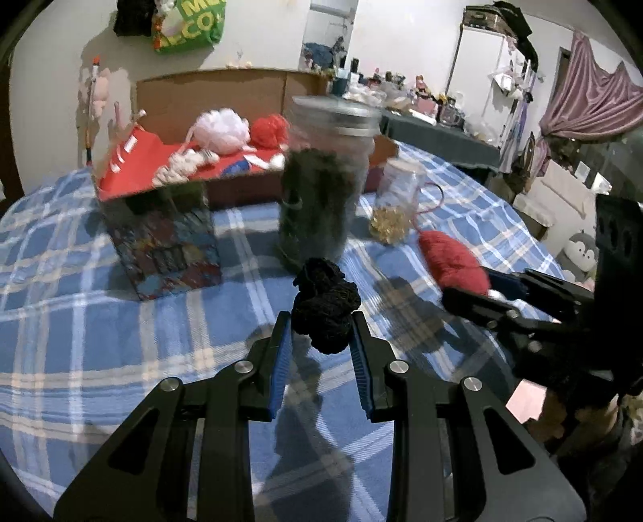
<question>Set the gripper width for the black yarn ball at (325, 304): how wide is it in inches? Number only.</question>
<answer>1.1</answer>
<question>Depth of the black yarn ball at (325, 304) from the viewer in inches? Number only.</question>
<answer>4.3</answer>
